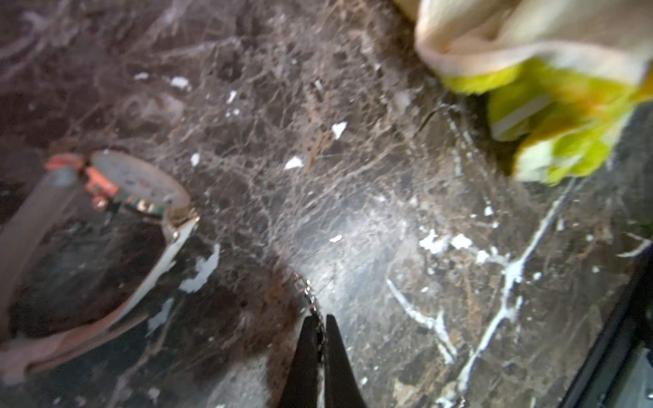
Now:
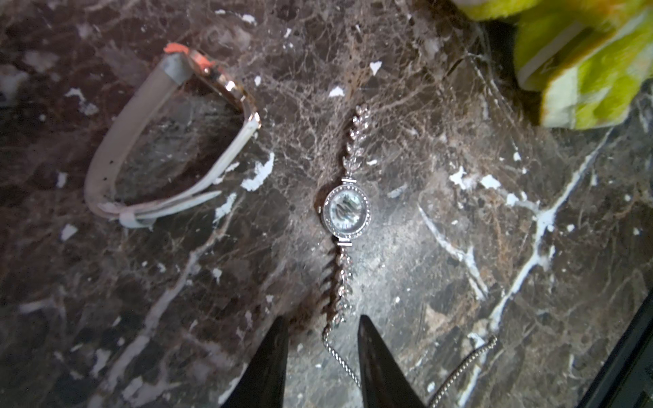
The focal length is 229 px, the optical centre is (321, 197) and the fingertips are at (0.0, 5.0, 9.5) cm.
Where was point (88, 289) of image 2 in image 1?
out of view
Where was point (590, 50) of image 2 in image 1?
[565, 130]
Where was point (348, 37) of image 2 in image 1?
[307, 96]
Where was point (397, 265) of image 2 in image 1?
[363, 345]
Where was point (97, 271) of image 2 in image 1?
out of view
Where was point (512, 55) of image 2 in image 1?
[486, 109]
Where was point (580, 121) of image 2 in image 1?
[552, 180]
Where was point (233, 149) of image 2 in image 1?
[158, 270]
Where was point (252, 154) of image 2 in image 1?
[192, 249]
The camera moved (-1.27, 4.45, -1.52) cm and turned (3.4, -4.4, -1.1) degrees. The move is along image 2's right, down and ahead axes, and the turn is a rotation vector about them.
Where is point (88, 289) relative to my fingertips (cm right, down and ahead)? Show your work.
Match in image 1: out of view, so can't triangulate
Estimated depth: about 9.5 cm
Right of the camera: about -9.6 cm
Down from the camera: about 3.6 cm
Offset = (right, down, depth) - fingertips = (-9.6, 3.6, 9.5) - (0.0, 5.0, 9.5) = (-9.6, -1.4, 0.0) cm
Would the fingertips close on that exact spot? no
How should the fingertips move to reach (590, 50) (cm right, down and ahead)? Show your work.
Match in image 1: (565, 130)
Lens distortion: small
With the camera's turn undone = (565, 130) rotated by (-3.4, 4.4, 1.1) degrees = (603, 144)
Parallax in y = 144 - 50 = 94 px
Pixels from centre = 144 - 197 = -53 px
Depth = (focal length * move down - pixels from centre * move ahead) / parallax = (229 * 4.45 - (-53) * (-1.52)) / 94 = (1019.05 - 80.56) / 94 = 938.49 / 94 = 10.0 cm
Right of the camera: about 11.8 cm
Down from the camera: about -6.0 cm
Offset = (right, down, depth) - fingertips = (11.8, -6.0, 10.0) - (0.0, 5.0, 9.5) = (11.8, -11.0, 0.5) cm
Would the fingertips close on that exact spot? no
